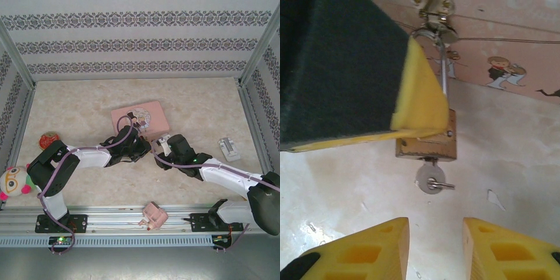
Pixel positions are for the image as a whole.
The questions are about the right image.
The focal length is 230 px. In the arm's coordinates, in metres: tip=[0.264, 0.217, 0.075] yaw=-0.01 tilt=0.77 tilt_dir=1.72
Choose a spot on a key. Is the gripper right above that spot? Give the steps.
Key: pixel (430, 179)
Going straight down, the gripper lands at: (450, 223)
Error right in the image ≈ -0.003 m
Error up in the image ≈ 0.021 m
Image right, in the arm's axes = (cos(yaw), sin(yaw)) = (cos(-0.01), sin(-0.01)) = (1.000, -0.010)
Image up, in the arm's axes = (-sin(yaw), cos(yaw)) = (0.010, 1.000)
Move = error right · image right + error up · image up = -0.003 · (1.000, -0.010) + 0.021 · (0.010, 1.000) = (-0.003, 0.021) m
Goal = tip + move = (0.264, 0.217) + (-0.003, 0.021) = (0.261, 0.238) m
Distance to move = √((-0.003)² + 0.021²) = 0.021 m
Lined up (within 0.02 m)? 0.021 ≥ 0.02, so no
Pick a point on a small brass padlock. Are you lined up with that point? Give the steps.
Small brass padlock: pixel (426, 143)
Going straight down, the gripper lands at: (450, 223)
Error right in the image ≈ -0.004 m
Error up in the image ≈ 0.037 m
Image right, in the arm's axes = (cos(yaw), sin(yaw)) = (cos(-0.01), sin(-0.01)) = (1.000, -0.010)
Image up, in the arm's axes = (-sin(yaw), cos(yaw)) = (0.010, 1.000)
Move = error right · image right + error up · image up = -0.004 · (1.000, -0.010) + 0.037 · (0.010, 1.000) = (-0.004, 0.037) m
Goal = tip + move = (0.264, 0.217) + (-0.004, 0.037) = (0.260, 0.254) m
Distance to move = √((-0.004)² + 0.037²) = 0.037 m
Lined up (within 0.02 m)? 0.037 ≥ 0.02, so no
